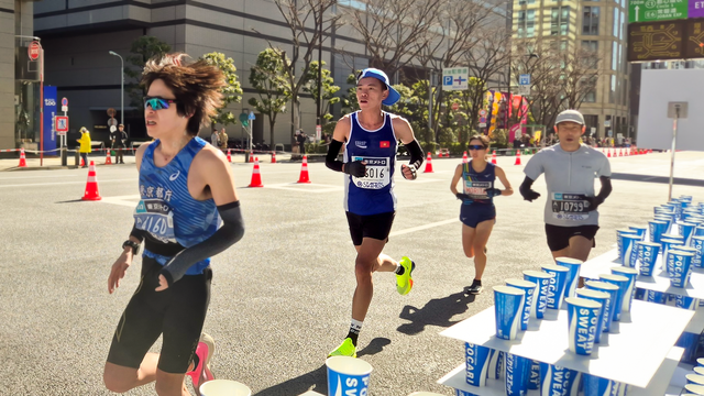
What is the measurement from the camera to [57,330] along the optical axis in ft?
17.3

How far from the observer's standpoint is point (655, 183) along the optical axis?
24.0 meters

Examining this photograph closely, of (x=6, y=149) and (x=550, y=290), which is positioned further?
(x=6, y=149)

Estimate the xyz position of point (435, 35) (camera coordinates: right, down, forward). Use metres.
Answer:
(6.06, -11.84, 46.00)

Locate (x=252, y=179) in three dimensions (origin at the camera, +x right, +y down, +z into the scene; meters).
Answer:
(-2.89, -0.53, 18.27)

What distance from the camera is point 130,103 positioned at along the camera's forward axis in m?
47.6

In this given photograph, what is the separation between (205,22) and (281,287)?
4457 centimetres

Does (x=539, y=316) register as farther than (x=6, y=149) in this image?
No

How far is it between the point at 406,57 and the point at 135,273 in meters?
66.0

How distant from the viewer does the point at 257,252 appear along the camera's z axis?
8.96 meters

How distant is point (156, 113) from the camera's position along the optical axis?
291 cm

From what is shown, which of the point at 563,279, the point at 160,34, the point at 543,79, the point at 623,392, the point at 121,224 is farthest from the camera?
the point at 543,79

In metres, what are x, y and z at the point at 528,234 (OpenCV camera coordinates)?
(3.11, 0.65, 11.09)

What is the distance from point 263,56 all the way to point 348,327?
140 ft

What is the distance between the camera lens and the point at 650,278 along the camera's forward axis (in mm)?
3654

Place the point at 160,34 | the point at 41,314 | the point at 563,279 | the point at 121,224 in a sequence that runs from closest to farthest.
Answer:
1. the point at 563,279
2. the point at 41,314
3. the point at 121,224
4. the point at 160,34

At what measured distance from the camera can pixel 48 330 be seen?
5.27 metres

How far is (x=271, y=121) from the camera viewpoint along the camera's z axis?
1847 inches

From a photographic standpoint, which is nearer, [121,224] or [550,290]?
[550,290]

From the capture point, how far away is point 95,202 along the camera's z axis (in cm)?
1387

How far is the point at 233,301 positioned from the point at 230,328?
893mm

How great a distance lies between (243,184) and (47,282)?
1208cm

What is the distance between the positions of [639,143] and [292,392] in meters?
10.4
